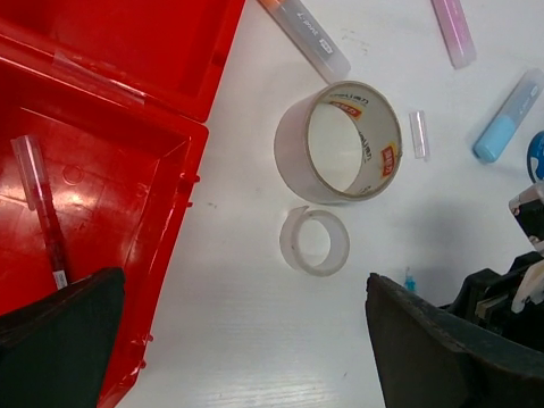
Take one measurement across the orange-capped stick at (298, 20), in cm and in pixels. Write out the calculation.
Physical span: about 2.4 cm
Endpoints: (284, 31), (309, 12)
Span in the image = sqrt((309 - 284)^2 + (31 - 12)^2) = 31 px
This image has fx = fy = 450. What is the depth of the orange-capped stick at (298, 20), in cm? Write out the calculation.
Distance = focal length * physical span / span in the image = 450 * 2.4 / 31 = 34.8 cm
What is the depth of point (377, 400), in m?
0.378
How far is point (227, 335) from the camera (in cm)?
32.5
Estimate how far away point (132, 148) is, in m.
0.289
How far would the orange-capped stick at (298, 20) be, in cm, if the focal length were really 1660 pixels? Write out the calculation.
Distance = focal length * physical span / span in the image = 1660 * 2.4 / 31 = 128.5 cm
